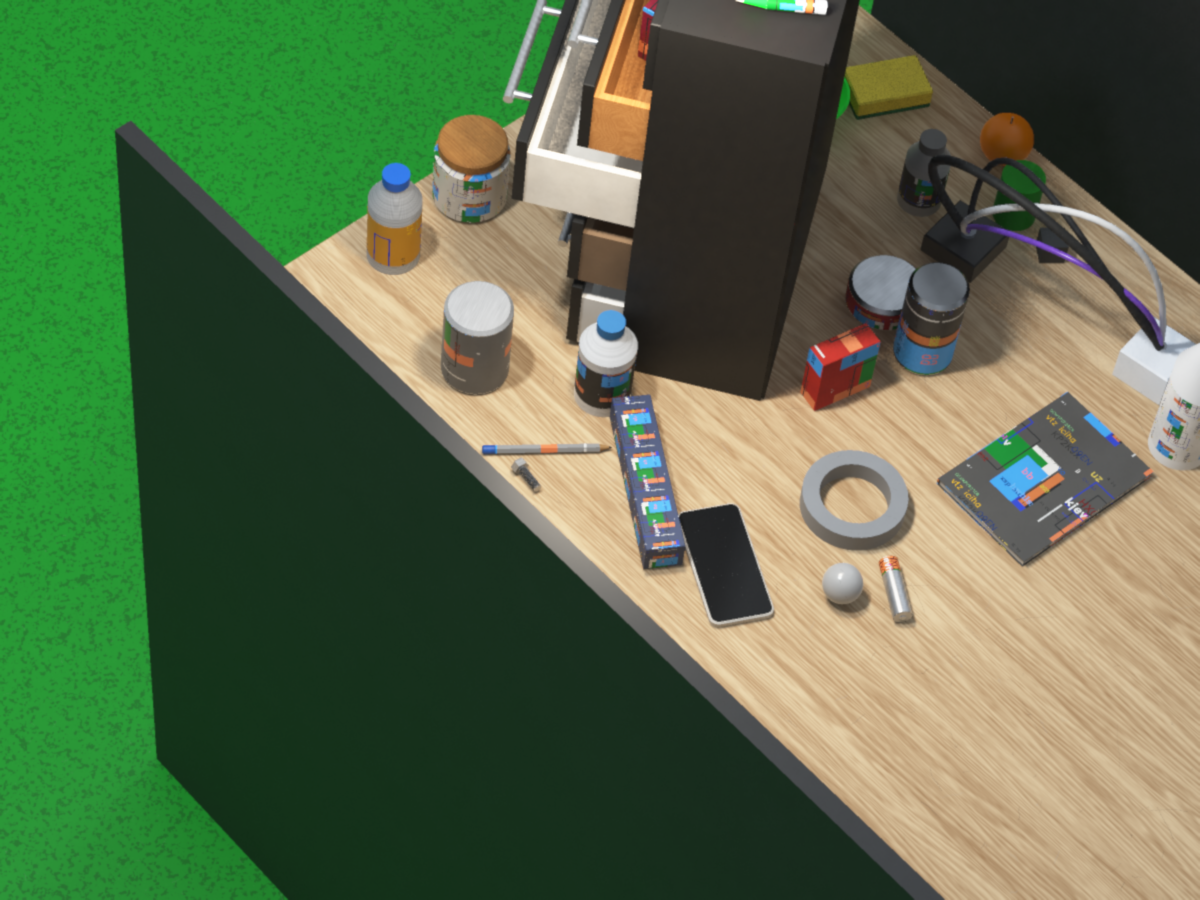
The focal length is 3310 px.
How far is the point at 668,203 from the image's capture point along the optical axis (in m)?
3.355

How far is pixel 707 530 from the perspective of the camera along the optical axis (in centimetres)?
346.3

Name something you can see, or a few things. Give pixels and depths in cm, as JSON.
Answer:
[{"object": "ball", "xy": [842, 583], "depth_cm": 339.9}, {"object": "box", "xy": [840, 367], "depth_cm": 353.0}]

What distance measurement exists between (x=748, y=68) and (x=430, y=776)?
0.867 m

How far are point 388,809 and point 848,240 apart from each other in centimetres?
81.9

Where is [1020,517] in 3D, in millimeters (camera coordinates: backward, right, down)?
(-3500, 445, 71)

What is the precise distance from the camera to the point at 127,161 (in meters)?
3.276

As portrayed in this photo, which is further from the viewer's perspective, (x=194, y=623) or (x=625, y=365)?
(x=194, y=623)

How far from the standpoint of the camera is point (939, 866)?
128.30 inches

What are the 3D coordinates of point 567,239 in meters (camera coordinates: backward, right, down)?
(-3.611, -0.035, -0.230)

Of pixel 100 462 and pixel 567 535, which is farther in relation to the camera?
pixel 100 462

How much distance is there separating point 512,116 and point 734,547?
5.305 feet

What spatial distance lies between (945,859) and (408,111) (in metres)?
1.990

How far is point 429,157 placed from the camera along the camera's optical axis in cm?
487.1

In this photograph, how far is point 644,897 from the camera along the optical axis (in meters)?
3.271

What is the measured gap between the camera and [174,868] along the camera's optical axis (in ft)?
13.639

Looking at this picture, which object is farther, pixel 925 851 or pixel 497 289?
pixel 497 289

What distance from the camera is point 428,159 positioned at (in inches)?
191.69
